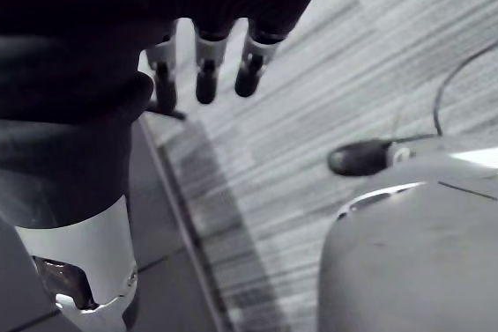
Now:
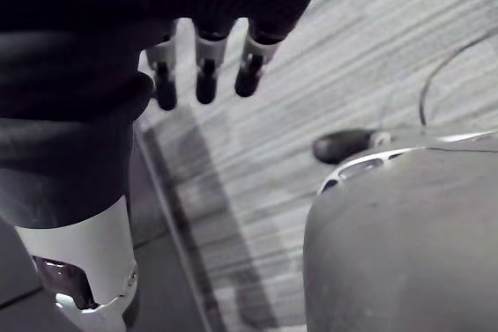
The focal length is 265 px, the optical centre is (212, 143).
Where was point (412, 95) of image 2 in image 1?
[426, 104]
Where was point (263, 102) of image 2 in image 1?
[277, 115]
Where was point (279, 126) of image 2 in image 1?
[293, 139]
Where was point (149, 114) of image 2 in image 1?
[161, 130]
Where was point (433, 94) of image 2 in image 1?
[447, 102]
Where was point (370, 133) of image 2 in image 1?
[387, 144]
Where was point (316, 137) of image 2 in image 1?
[331, 149]
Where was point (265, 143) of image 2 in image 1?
[279, 157]
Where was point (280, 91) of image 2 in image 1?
[293, 104]
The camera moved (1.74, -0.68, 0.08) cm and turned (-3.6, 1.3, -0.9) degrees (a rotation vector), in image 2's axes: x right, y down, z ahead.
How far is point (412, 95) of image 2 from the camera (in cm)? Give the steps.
Match in image 1: (426, 104)
Lens distortion: small
Without the rotation = (426, 104) rotated by (3.6, -1.3, 0.9) degrees = (419, 91)
Parallax in x = 419 − 412 = 7 px, too small to triangulate
Estimated depth ≈ 50.2 cm
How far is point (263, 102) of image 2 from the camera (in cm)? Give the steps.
Match in image 1: (277, 115)
Lens distortion: small
Without the rotation = (277, 115) rotated by (3.6, -1.3, 0.9) degrees = (272, 99)
Parallax in x = 272 − 263 = 9 px, too small to triangulate
Estimated depth ≈ 62.5 cm
